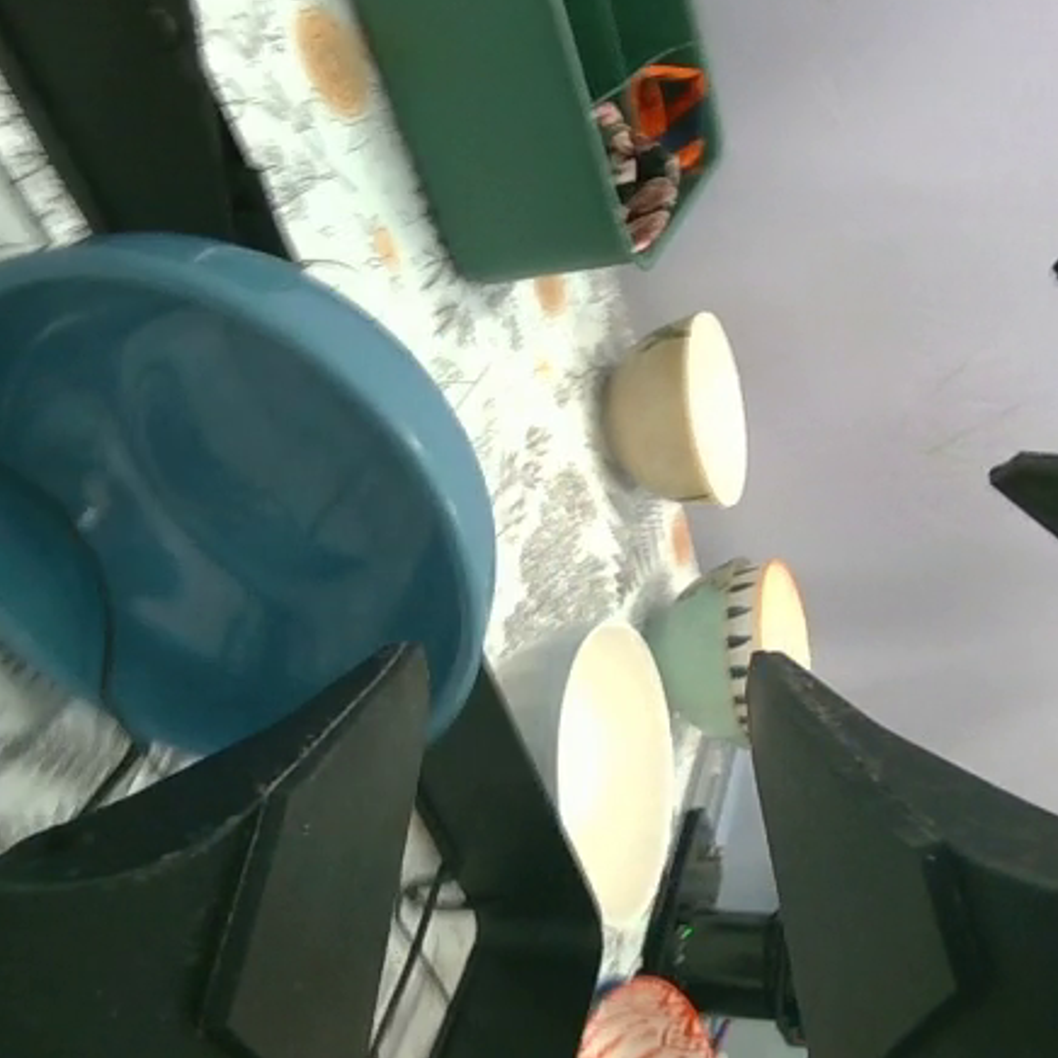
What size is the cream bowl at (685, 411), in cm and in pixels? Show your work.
Physical size ≈ 10.1 cm
Edges: (672, 323), (672, 501)
Apparent size = 501 - 323 = 178 px
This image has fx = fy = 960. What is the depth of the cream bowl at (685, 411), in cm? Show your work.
Distance = focal length * physical size / apparent size = 960 * 10.1 / 178 = 54.5 cm
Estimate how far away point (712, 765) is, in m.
0.71
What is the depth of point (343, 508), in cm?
19.0
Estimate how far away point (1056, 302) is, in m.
0.59
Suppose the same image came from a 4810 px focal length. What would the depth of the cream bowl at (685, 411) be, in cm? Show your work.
Distance = focal length * physical size / apparent size = 4810 * 10.1 / 178 = 272.9 cm
